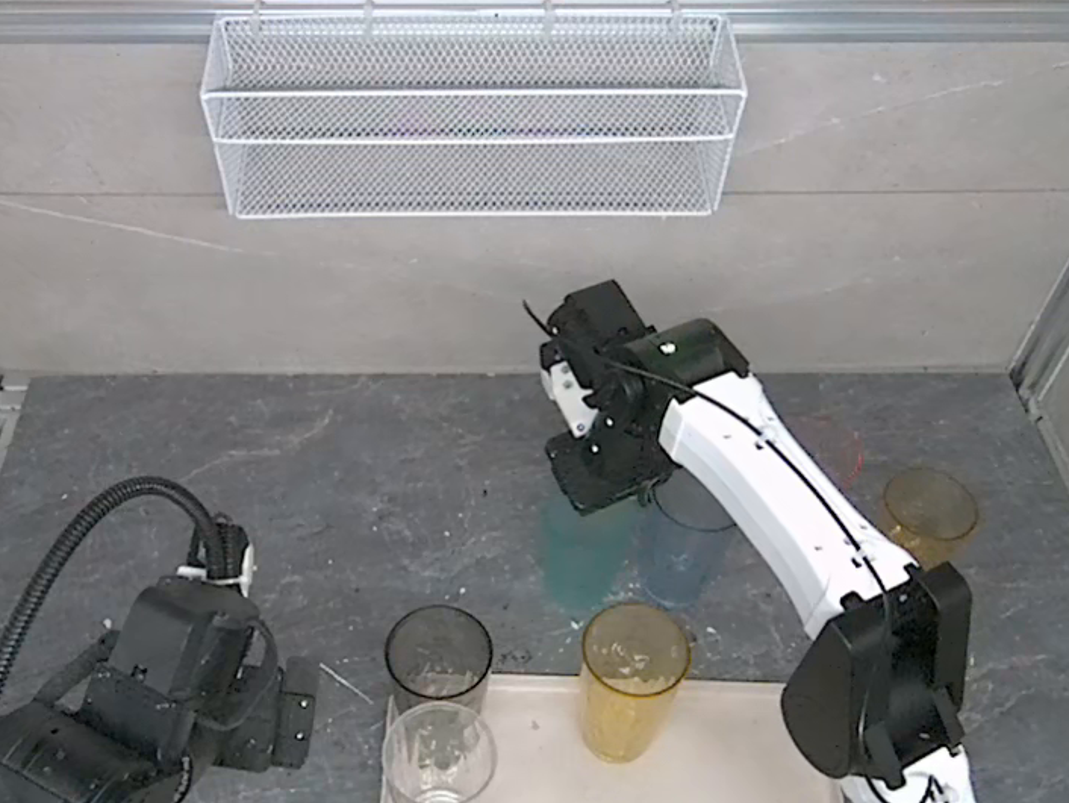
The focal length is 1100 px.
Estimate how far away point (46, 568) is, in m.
0.519
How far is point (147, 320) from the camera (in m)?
1.207
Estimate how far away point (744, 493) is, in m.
0.698
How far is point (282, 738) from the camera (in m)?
0.697
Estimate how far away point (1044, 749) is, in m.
0.958
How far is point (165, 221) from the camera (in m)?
1.114
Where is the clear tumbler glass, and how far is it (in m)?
(441, 755), 0.870 m
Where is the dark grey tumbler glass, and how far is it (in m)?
(433, 655), 0.858 m
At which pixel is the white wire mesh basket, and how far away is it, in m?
(445, 138), 0.958 m
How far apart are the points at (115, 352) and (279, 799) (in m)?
0.574
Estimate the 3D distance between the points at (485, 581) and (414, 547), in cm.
8.2
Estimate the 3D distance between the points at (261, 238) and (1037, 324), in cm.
85.4
